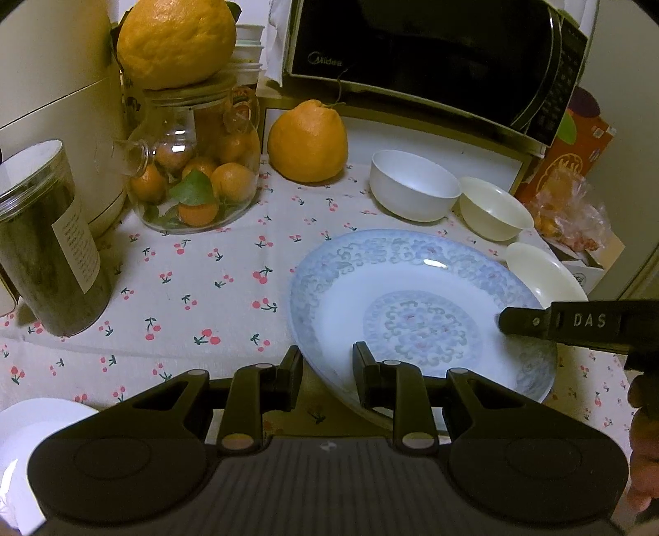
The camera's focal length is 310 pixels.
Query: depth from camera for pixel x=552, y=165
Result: Around 48.9 cm.
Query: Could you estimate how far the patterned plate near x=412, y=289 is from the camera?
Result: Around 21.7 cm.
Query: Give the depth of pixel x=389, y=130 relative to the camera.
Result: Around 37.0 cm.
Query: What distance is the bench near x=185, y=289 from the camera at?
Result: Around 18.9 cm.
